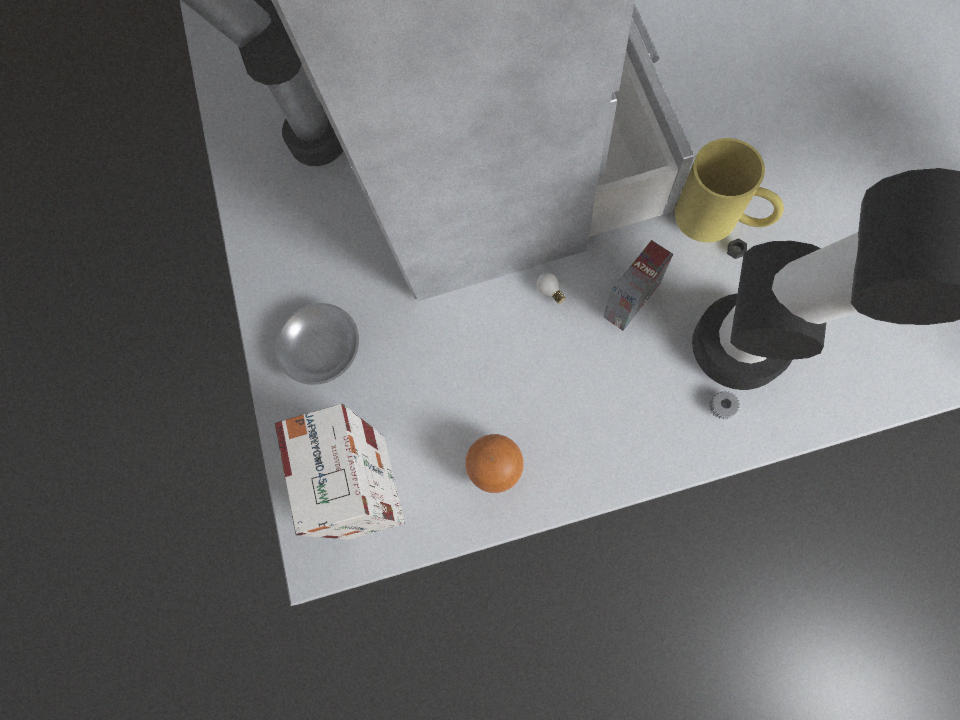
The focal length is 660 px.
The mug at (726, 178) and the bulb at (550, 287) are 24 cm apart.
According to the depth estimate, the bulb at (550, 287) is 76 cm from the camera.
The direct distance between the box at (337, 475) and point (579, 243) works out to 39 cm.
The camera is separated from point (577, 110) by 53 cm.
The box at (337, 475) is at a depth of 56 cm.
